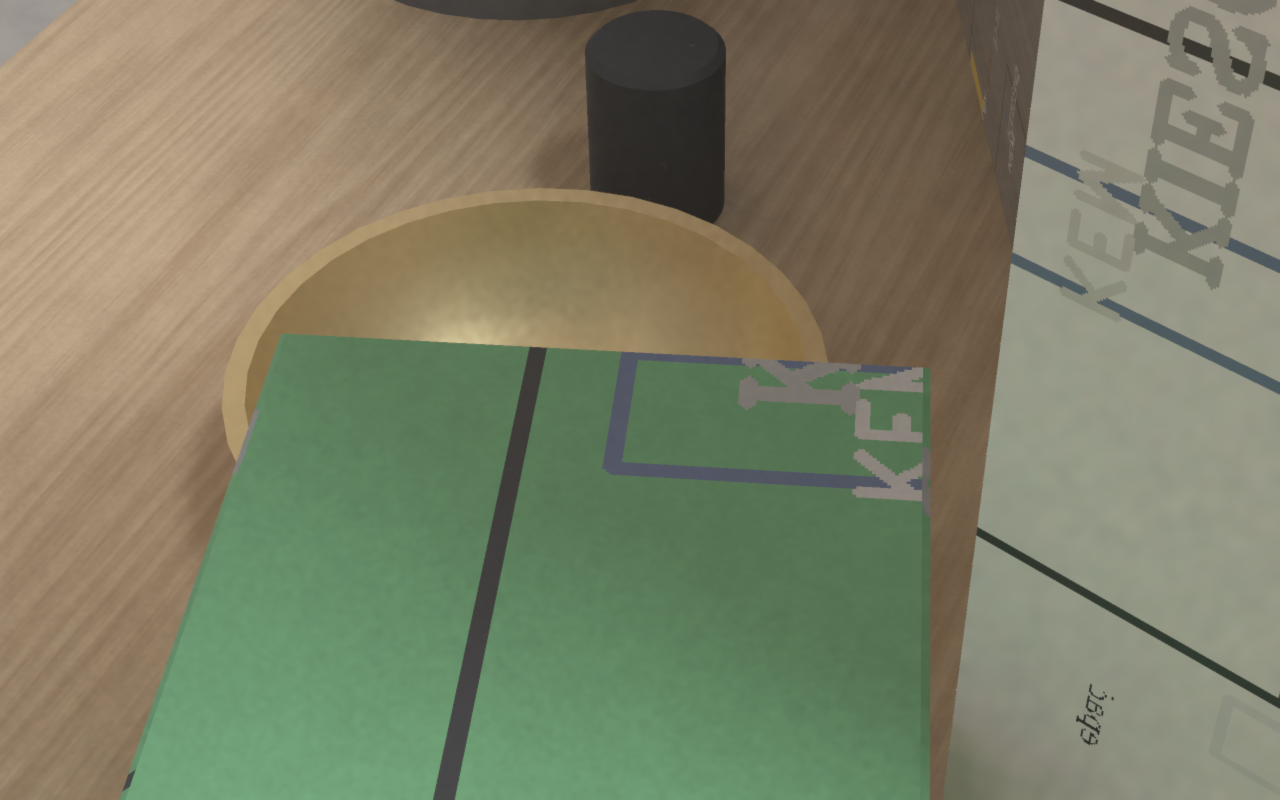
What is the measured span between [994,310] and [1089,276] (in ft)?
0.634

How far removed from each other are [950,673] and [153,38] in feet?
0.661

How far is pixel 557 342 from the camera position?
1.036ft

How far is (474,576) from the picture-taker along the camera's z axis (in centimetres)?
18.5

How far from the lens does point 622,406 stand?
201 millimetres

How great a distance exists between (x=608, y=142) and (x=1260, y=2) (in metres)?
0.218

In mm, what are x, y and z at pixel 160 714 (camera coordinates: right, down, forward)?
(-39, 26, 174)

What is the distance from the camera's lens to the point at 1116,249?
13.5 centimetres

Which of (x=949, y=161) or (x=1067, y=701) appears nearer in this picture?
(x=1067, y=701)

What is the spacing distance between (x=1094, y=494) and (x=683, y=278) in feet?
0.540

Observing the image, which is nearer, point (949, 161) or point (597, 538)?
point (597, 538)

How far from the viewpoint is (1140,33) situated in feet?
0.410

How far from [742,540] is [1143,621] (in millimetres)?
45

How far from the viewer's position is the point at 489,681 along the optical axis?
176 mm

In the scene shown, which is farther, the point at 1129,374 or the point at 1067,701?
the point at 1067,701

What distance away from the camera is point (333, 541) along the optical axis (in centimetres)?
18.8

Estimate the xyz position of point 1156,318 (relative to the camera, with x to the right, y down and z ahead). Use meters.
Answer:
(0.033, -0.005, 0.136)

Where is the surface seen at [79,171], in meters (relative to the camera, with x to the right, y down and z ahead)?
(-0.095, -0.039, 0.361)

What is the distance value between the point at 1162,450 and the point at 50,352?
0.223 m

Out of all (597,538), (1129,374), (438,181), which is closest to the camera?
(1129,374)

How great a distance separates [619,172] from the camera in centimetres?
33.5

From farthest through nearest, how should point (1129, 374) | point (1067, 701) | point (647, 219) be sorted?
1. point (647, 219)
2. point (1067, 701)
3. point (1129, 374)

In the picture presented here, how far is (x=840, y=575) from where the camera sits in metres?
0.184
